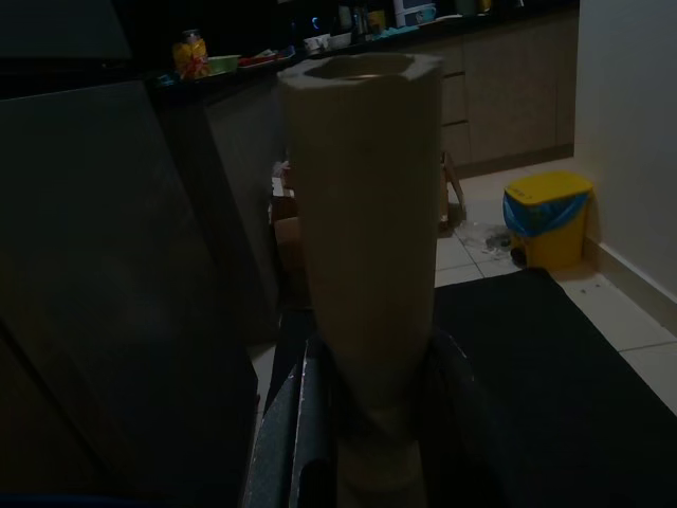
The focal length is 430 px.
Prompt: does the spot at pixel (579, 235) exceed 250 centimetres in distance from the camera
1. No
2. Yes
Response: 1.

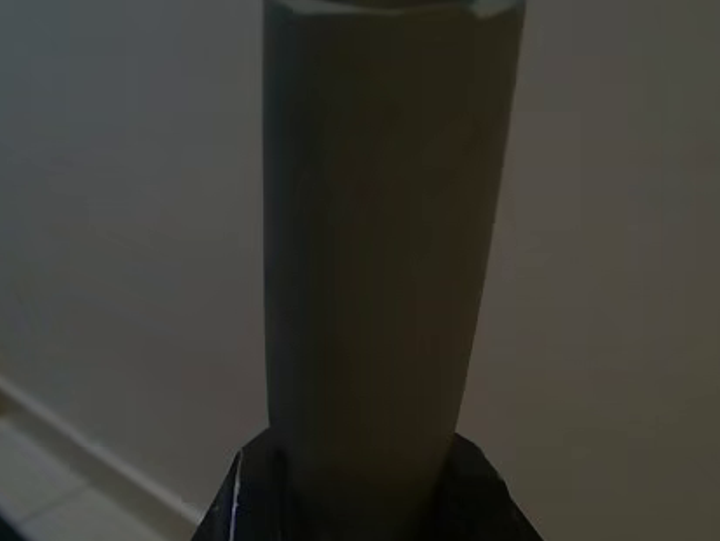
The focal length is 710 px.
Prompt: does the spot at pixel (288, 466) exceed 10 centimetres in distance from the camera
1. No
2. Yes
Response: 1.

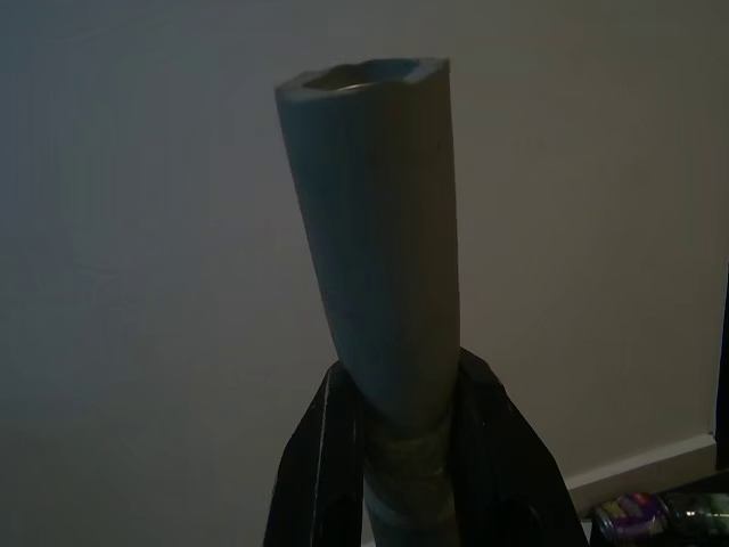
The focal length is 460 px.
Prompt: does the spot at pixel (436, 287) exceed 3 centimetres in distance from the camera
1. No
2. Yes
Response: 2.

